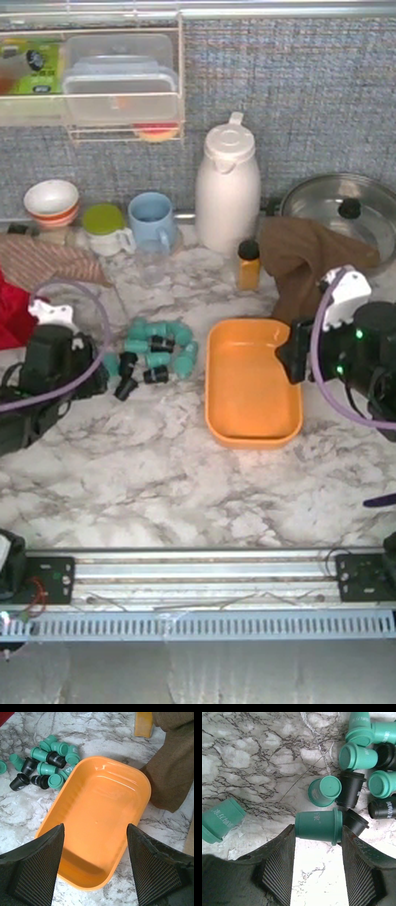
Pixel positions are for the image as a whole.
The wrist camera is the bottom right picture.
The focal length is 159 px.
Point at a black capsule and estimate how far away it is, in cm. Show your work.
Position in the image: (355, 823)
Edges: (343, 812), (364, 830)
Span in the image = √((364 - 343)² + (830 - 812)²) = 28 px
True span ≈ 3.2 cm
Depth = focal length · true span / span in the image = 159 · 3.2 / 28 = 18.2 cm
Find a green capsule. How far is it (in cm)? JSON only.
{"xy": [317, 824], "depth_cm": 14.4}
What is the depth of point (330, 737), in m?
0.208
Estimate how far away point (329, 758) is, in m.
0.208
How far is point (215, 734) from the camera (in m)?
0.175
